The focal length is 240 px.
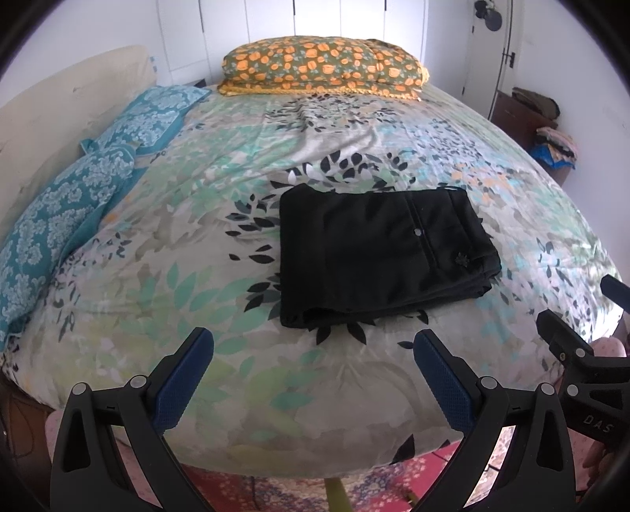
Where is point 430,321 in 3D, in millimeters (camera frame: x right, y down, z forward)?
(154, 79, 282)

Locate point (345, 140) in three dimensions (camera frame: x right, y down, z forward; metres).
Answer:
(0.092, -0.323, 0.594)

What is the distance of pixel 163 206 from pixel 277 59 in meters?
0.795

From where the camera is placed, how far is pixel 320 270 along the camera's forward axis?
296 mm

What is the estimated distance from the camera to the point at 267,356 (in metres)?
0.269

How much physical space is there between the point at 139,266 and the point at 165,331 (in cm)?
16.0

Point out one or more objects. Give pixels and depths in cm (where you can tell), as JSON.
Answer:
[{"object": "cream headboard", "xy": [59, 102]}, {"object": "tiny dark emblem", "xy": [460, 259], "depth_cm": 27.5}, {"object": "orange-flowered pillow", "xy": [323, 65], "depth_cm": 78.1}, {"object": "small pale button", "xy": [417, 232], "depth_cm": 31.5}, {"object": "bed", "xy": [165, 275], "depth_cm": 35.2}]

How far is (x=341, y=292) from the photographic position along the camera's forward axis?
0.273 metres

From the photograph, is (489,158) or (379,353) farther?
(489,158)

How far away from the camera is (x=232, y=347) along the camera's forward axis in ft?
0.908

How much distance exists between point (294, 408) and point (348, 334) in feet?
0.357

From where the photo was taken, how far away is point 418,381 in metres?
0.236

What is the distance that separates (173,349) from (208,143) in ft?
2.022

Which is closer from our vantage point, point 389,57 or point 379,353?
point 379,353

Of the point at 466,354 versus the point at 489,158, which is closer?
the point at 466,354

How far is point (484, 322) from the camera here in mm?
269

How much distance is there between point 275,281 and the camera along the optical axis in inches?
13.34

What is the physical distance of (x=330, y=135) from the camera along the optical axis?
2.030ft
